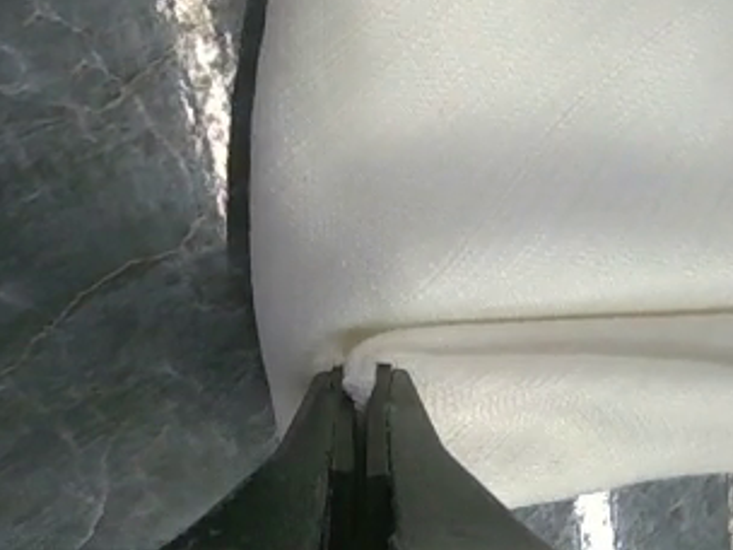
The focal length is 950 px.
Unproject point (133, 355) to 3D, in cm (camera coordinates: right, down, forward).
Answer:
(-3.7, 1.3, 15.0)

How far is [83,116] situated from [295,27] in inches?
1.34

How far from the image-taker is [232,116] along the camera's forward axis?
14.6cm

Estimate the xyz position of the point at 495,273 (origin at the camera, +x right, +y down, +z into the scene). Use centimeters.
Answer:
(2.3, 0.0, 17.2)

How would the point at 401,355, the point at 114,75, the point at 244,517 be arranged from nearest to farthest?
the point at 244,517 < the point at 114,75 < the point at 401,355

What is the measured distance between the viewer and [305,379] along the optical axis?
16.1 centimetres

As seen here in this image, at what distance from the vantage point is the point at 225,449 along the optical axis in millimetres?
163

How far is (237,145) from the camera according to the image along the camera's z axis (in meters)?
0.147

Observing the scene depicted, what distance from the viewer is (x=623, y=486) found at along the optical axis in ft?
0.638

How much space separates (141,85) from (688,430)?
126 millimetres

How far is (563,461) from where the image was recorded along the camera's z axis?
0.184 m

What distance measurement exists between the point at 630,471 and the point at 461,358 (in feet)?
0.158

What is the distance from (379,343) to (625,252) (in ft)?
0.184

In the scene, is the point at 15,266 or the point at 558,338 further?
the point at 558,338

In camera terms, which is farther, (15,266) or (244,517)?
(15,266)

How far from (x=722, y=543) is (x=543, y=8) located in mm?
149

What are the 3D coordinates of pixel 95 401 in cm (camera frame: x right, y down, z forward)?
(-4.3, 2.0, 14.9)

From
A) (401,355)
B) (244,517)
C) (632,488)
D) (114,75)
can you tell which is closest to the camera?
(244,517)

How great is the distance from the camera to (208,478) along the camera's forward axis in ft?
0.535

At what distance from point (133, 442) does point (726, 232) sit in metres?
0.126

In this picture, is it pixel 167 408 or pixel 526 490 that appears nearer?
pixel 167 408

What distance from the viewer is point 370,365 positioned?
0.146 metres

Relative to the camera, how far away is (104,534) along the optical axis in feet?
0.515
